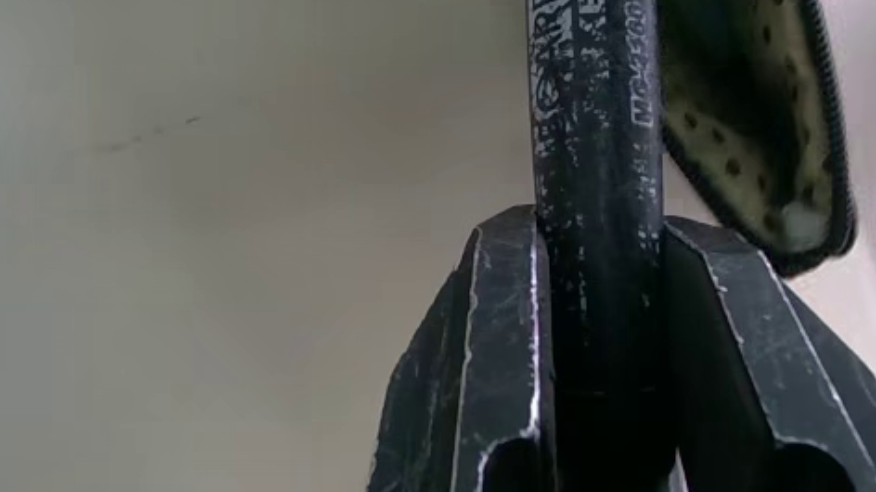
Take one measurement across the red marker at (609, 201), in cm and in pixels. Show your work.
Real span ≈ 1.5 cm
Opposite edges: (537, 206), (661, 199)
Apparent span = √((661 - 537)² + (206 - 199)²) = 124 px
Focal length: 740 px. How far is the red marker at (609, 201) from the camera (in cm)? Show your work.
Depth = focal length · real span / apparent span = 740 · 1.5 / 124 = 9.0 cm
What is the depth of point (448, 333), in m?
0.07
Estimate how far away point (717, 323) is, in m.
0.07
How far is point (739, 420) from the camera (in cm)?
6.1
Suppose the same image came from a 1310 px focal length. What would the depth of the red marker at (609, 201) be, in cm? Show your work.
Depth = focal length · real span / apparent span = 1310 · 1.5 / 124 = 15.8 cm
